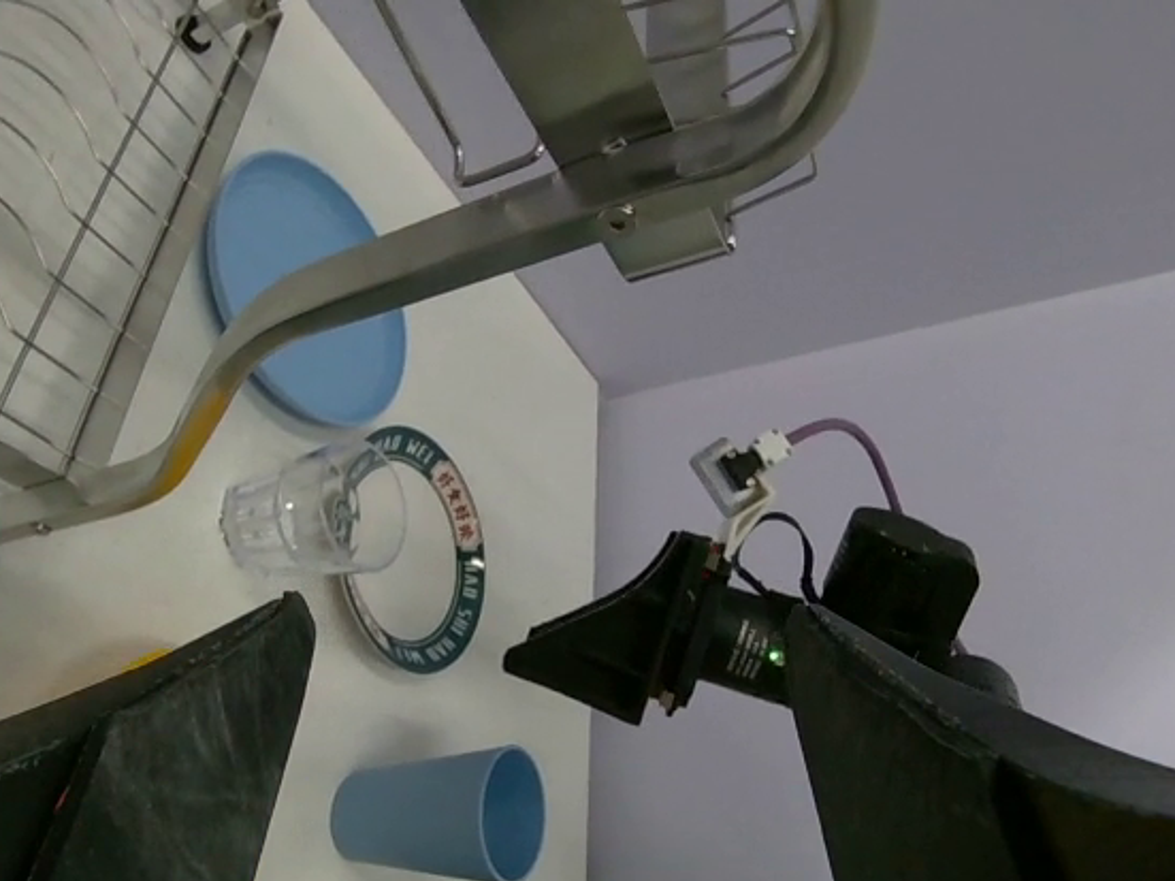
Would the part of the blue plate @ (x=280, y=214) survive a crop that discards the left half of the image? No
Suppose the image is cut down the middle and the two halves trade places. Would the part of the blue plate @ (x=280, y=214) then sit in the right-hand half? Yes
